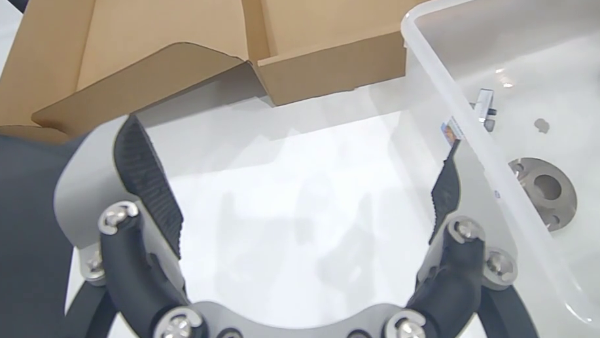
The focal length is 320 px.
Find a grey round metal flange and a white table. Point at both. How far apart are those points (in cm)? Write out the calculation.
Grey round metal flange: pixel (544, 187), depth: about 21.3 cm
White table: pixel (325, 106), depth: about 29.0 cm
Difference in the image plane: about 15.7 cm
Depth difference = 29.0 - 21.3 = 7.7 cm
Total distance = sqrt(difference in the image plane^2 + depth difference^2) = sqrt(15.7^2 + 7.7^2) = 17.5 cm
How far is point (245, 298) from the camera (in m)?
0.230
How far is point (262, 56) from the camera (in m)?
0.291
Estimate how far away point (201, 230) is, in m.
0.258
